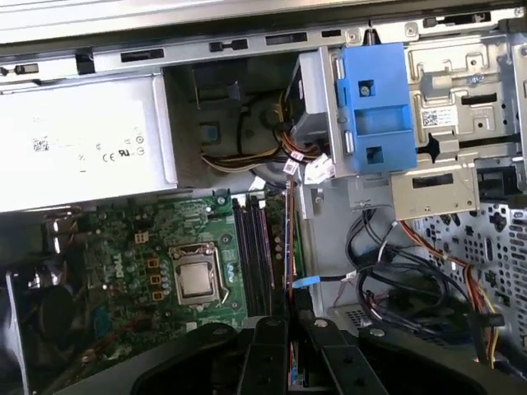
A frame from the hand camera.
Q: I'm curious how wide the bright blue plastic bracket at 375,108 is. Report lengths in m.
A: 0.045 m
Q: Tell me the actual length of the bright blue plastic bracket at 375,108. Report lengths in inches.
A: 3.2 in
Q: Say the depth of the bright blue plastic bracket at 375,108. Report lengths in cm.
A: 21.0 cm
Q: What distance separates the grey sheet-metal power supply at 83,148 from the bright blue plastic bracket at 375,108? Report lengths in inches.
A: 7.6 in
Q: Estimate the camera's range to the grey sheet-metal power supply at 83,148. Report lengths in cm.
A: 21.4 cm
